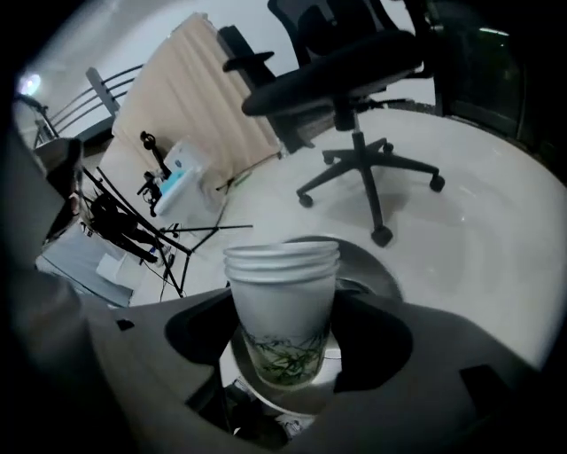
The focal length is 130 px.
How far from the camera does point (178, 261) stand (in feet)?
3.680

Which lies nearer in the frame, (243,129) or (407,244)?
(407,244)

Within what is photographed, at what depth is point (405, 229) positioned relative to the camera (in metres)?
0.375

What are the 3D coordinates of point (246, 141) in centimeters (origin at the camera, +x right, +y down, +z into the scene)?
(-37.1, -82.0, 116.6)

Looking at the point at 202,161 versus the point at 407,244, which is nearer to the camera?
the point at 407,244

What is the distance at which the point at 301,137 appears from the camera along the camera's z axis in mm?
1142

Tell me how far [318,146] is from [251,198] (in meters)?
0.725

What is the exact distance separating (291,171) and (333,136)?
1.869 feet

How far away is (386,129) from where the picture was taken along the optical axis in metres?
0.745

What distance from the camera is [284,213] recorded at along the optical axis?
0.720m

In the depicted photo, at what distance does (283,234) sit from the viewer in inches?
24.99

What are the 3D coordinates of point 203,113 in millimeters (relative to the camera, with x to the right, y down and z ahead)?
(-758, -1035, 920)

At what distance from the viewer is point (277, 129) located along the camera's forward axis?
1.052 m

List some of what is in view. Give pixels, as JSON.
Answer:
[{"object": "open round metal trash bin", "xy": [377, 270]}]

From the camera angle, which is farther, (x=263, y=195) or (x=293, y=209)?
(x=263, y=195)

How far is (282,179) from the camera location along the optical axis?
0.963 m

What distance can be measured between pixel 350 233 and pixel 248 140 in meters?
1.250

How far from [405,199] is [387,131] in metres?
0.710
